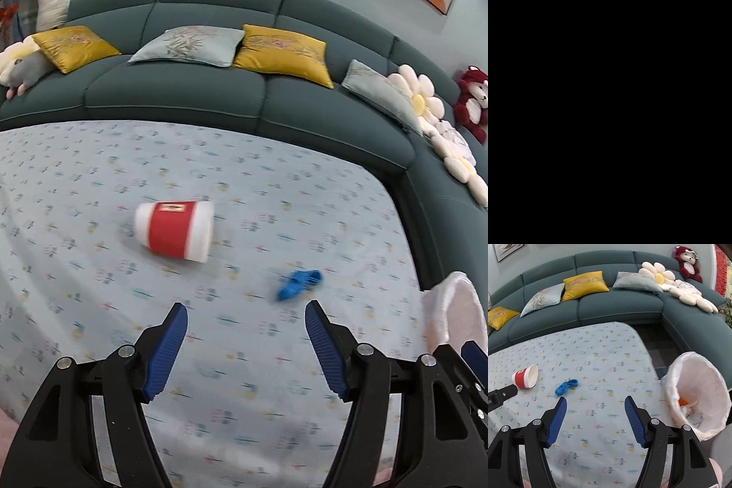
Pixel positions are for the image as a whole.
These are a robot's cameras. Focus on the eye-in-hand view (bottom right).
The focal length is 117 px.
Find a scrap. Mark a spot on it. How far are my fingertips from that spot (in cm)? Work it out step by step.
Where the fingertips would meet: at (596, 402), depth ~ 12.9 cm
Scrap: at (566, 386), depth ~ 29.9 cm
Ahead = object depth - fingertip depth = 29.9 - 12.9 = 17.0 cm
Right of the fingertips ~ -7.8 cm
Down from the fingertips ~ 0.7 cm
Distance = sqrt(ahead**2 + right**2 + down**2) = sqrt(17.0**2 + (-7.8)**2 + 0.7**2) = 18.7 cm
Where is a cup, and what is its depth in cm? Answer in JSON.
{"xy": [526, 377], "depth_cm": 30.5}
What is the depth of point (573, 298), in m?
0.88
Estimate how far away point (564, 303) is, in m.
0.85
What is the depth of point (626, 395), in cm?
27.2
